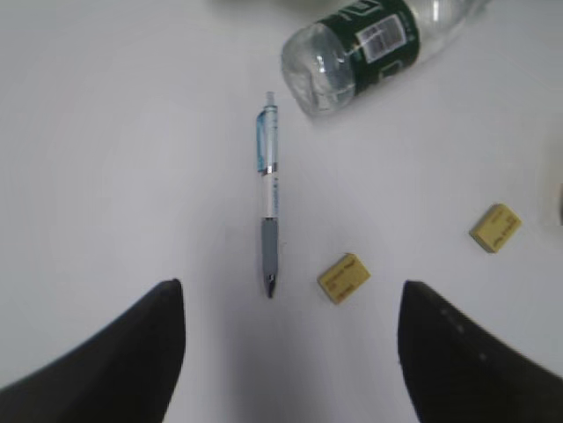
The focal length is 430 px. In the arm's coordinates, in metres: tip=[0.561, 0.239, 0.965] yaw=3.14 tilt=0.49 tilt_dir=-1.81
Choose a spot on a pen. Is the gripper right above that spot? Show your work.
Pen: at (266, 122)
Going straight down, the gripper lands at: (252, 266)
Offset right in the picture ≈ 0.009 m
Offset up in the picture ≈ 0.103 m
Picture right, in the arm's axes = (cos(yaw), sin(yaw)) = (cos(3.14), sin(3.14)) = (-1.000, 0.002)
Picture up, in the arm's axes = (-sin(yaw), cos(yaw)) = (-0.002, -1.000)
Move = offset right * picture right + offset up * picture up = 0.009 * (-1.000, 0.002) + 0.103 * (-0.002, -1.000) = (-0.009, -0.103) m
New position = tip + move = (0.561, 0.239) + (-0.009, -0.103) = (0.552, 0.136) m
Length of the move = sqrt((-0.009)^2 + (-0.103)^2) = 0.103 m
Lined up (within 0.02 m)? 0.103 >= 0.02, so no
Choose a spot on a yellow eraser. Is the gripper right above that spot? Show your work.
Yellow eraser: at (348, 273)
Going straight down, the gripper lands at: (252, 266)
Offset right in the picture ≈ 0.067 m
Offset up in the picture ≈ -0.005 m
Picture right, in the arm's axes = (cos(yaw), sin(yaw)) = (cos(3.14), sin(3.14)) = (-1.000, 0.002)
Picture up, in the arm's axes = (-sin(yaw), cos(yaw)) = (-0.002, -1.000)
Move = offset right * picture right + offset up * picture up = 0.067 * (-1.000, 0.002) + (-0.005) * (-0.002, -1.000) = (-0.067, 0.005) m
New position = tip + move = (0.561, 0.239) + (-0.067, 0.005) = (0.494, 0.244) m
Length of the move = sqrt((-0.067)^2 + 0.005^2) = 0.067 m
Lined up (within 0.02 m)? 0.067 >= 0.02, so no
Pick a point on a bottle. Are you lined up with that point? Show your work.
Bottle: at (354, 48)
Going straight down, the gripper lands at: (252, 266)
Offset right in the picture ≈ 0.060 m
Offset up in the picture ≈ 0.139 m
Picture right, in the arm's axes = (cos(yaw), sin(yaw)) = (cos(3.14), sin(3.14)) = (-1.000, 0.002)
Picture up, in the arm's axes = (-sin(yaw), cos(yaw)) = (-0.002, -1.000)
Move = offset right * picture right + offset up * picture up = 0.060 * (-1.000, 0.002) + 0.139 * (-0.002, -1.000) = (-0.060, -0.139) m
New position = tip + move = (0.561, 0.239) + (-0.060, -0.139) = (0.501, 0.100) m
Length of the move = sqrt((-0.060)^2 + (-0.139)^2) = 0.151 m
Lined up (within 0.02 m)? 0.151 >= 0.02, so no
